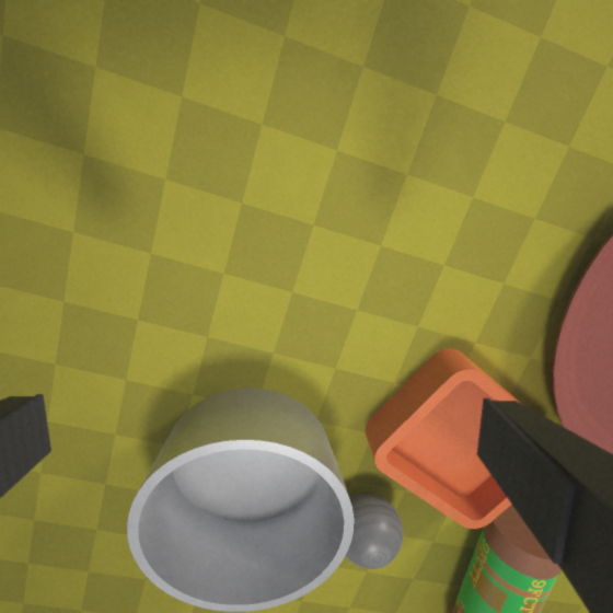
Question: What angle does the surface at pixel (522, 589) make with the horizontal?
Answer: roughly 22°

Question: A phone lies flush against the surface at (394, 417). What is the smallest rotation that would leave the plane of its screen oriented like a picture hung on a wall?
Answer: roughly 0°

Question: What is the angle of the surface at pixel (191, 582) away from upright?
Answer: roughly 5°

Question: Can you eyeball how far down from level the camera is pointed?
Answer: roughly 70°

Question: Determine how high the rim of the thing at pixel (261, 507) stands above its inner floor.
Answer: roughly 4.7 centimeters

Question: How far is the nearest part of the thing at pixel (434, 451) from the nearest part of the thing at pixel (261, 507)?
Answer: roughly 2.0 centimeters

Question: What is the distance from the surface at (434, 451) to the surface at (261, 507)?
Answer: roughly 11.1 centimeters

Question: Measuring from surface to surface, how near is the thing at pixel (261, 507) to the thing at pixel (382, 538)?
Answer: roughly 1.0 centimeters

